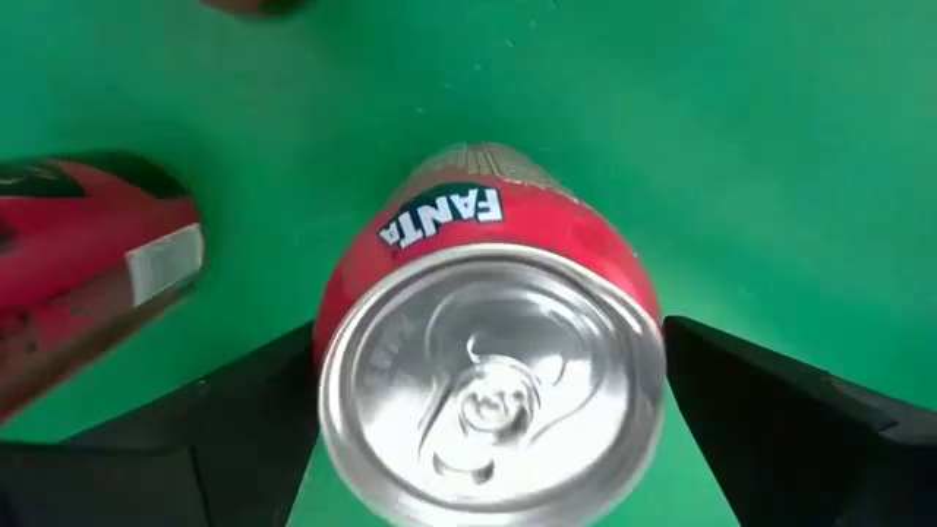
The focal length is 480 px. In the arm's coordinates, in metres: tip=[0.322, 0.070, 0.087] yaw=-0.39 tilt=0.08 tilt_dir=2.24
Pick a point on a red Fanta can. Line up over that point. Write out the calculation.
Red Fanta can: pixel (491, 365)
Going straight down, the gripper lands at: (512, 342)
Offset right in the image ≈ -0.005 m
Offset up in the image ≈ 0.012 m, ignoring height (the point only appears below the landing spot because of the viewpoint)
Image right, in the arm's axes = (cos(yaw), sin(yaw)) = (cos(-0.39), sin(-0.39)) = (0.925, -0.380)
Image up, in the arm's axes = (-sin(yaw), cos(yaw)) = (0.380, 0.925)
Move = offset right * image right + offset up * image up = -0.005 * (0.925, -0.380) + 0.012 * (0.380, 0.925) = (0.000, 0.013) m
New position = tip + move = (0.322, 0.070) + (0.000, 0.013) = (0.322, 0.083) m
Distance to move = sqrt(0.000^2 + 0.013^2) = 0.013 m
Lined up before the move (within 0.02 m)? 0.013 < 0.02, so yes
